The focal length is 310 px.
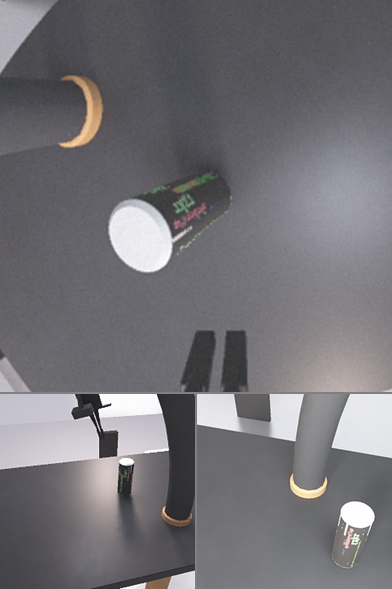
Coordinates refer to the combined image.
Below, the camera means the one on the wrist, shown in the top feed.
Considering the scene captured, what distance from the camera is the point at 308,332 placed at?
31.7 centimetres

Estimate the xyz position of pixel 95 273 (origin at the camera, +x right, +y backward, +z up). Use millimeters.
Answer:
(-150, -435, -110)

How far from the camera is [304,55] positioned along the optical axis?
0.259 metres

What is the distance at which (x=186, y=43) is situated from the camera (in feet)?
0.998

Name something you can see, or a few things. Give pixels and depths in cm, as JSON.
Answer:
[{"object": "can", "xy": [168, 219], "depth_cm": 20.7}]

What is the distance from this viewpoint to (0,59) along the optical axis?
5.972 feet

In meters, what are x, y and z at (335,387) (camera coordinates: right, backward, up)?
(0.170, -0.318, -0.243)

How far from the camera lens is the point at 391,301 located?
10.61 inches

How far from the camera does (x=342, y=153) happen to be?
0.868 ft

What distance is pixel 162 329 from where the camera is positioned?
1.334 ft

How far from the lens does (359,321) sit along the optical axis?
289 millimetres
